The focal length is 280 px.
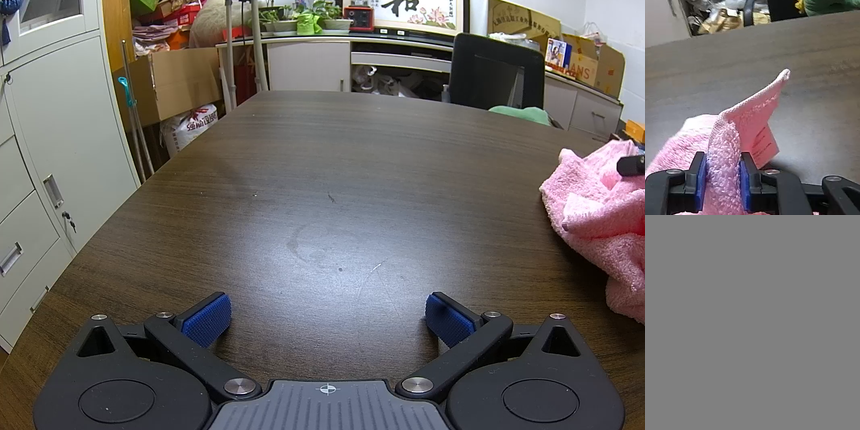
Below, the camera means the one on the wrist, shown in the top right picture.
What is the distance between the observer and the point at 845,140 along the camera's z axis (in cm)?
23.9

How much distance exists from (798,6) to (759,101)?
1.057m

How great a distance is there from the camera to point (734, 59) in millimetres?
378

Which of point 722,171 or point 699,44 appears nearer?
point 722,171

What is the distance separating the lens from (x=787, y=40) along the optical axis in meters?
0.392

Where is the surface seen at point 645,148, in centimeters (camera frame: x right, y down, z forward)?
(-11.1, 4.4, 27.6)

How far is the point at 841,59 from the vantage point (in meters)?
0.333

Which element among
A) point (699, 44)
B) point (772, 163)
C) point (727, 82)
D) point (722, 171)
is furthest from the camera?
point (699, 44)

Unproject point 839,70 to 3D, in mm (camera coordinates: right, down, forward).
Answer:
(103, -42, 317)

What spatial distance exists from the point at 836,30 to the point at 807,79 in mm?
127

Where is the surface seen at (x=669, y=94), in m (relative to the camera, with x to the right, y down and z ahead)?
(-0.104, -0.016, 0.342)

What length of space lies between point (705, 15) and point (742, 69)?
1262 millimetres

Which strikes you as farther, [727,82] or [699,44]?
[699,44]

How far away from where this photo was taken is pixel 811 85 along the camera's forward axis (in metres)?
0.305

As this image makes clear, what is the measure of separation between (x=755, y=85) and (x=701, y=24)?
1284 millimetres

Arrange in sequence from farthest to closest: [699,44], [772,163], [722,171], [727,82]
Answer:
[699,44] > [727,82] > [772,163] > [722,171]

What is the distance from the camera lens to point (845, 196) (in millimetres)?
81

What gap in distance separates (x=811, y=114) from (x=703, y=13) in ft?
4.510

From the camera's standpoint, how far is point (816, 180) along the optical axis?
0.707ft

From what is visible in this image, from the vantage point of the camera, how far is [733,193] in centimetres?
12.2

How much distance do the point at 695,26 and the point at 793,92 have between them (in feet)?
4.378

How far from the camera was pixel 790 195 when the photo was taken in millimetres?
82
